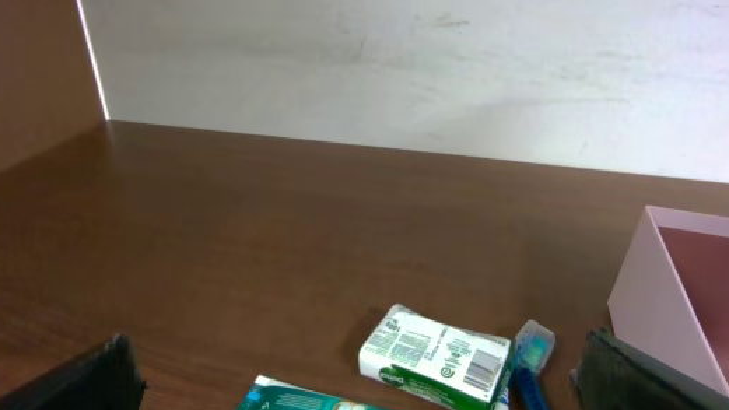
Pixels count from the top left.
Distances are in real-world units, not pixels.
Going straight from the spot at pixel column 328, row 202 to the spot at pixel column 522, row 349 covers 265 millimetres.
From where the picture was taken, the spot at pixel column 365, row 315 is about 355 millimetres away.
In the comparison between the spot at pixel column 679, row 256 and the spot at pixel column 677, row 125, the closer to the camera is the spot at pixel column 679, row 256.
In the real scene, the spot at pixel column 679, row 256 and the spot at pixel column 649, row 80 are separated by 289 millimetres, point to point.
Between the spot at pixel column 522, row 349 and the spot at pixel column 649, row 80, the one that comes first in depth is the spot at pixel column 522, row 349.
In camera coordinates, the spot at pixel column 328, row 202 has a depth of 504 millimetres.
